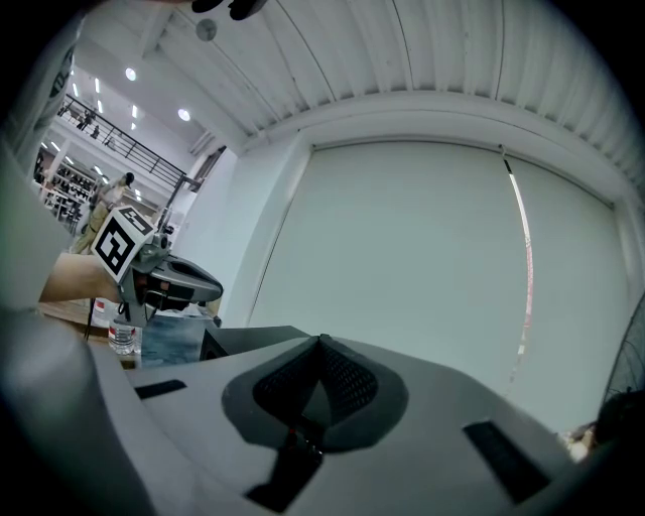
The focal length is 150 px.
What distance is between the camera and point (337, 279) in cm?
86.4

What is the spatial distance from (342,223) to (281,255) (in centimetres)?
48.9

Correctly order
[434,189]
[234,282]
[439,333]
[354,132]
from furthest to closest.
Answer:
[354,132] > [234,282] > [434,189] > [439,333]

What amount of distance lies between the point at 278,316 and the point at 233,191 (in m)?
1.343

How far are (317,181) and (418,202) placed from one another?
0.777m

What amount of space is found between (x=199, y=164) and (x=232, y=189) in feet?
16.123

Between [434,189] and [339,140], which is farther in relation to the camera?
[339,140]

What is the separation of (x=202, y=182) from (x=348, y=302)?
14.278ft

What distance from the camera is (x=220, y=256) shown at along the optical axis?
3.672ft

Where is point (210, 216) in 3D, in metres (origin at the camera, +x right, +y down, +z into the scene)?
(-1.298, -0.507, 1.482)

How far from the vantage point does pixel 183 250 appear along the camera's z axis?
161.7cm

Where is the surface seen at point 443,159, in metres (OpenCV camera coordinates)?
(0.839, -0.700, 0.779)

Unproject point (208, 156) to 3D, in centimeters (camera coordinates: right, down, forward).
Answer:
(-414.7, -373.9, 408.5)

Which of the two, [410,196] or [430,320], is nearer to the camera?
[430,320]

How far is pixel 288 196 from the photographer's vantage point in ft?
3.959

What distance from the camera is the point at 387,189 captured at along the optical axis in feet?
2.933

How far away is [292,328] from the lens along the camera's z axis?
59.1 cm

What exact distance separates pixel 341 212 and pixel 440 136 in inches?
40.31

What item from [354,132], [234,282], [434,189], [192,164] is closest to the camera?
[434,189]

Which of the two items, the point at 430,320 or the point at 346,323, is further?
the point at 346,323

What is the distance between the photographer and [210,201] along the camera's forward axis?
5.429ft

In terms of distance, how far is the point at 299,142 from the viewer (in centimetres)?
119.5

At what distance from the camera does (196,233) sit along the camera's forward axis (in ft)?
5.097
